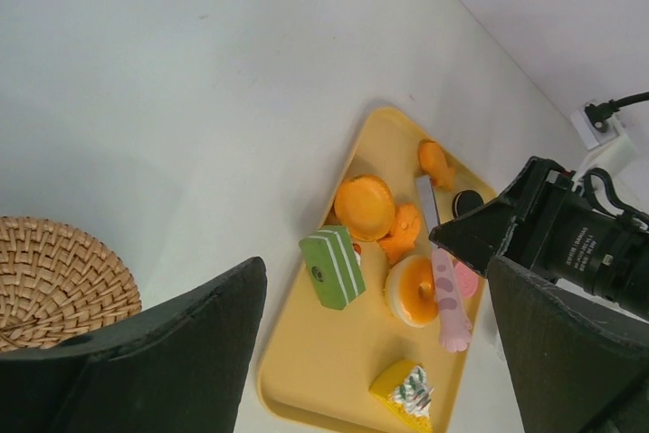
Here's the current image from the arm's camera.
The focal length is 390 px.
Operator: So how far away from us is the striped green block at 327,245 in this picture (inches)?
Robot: Estimated at 12.3 inches.
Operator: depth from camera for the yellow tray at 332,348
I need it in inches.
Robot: Maybe 13.8 inches.
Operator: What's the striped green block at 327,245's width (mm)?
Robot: 41 millimeters wide.
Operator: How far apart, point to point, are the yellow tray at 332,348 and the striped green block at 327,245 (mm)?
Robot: About 103 millimeters.
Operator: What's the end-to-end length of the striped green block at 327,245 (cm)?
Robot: I'd put the striped green block at 327,245 at 6.7 centimeters.
